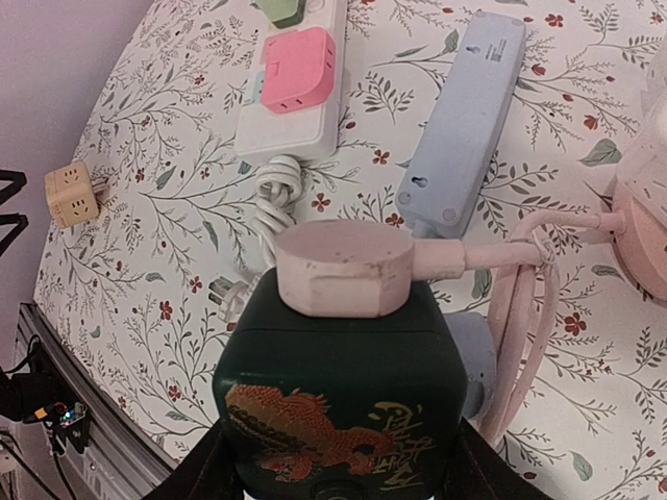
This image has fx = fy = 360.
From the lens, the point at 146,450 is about 11.3 in away.
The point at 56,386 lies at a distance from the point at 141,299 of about 9.0 in.
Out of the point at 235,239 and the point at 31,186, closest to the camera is the point at 235,239.
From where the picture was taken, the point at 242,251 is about 11.0 in away.
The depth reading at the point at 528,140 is 8.2 in.
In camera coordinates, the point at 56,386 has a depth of 13.9 in.
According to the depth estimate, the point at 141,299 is 12.6 in from the camera.
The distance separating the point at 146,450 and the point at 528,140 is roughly 17.1 in.
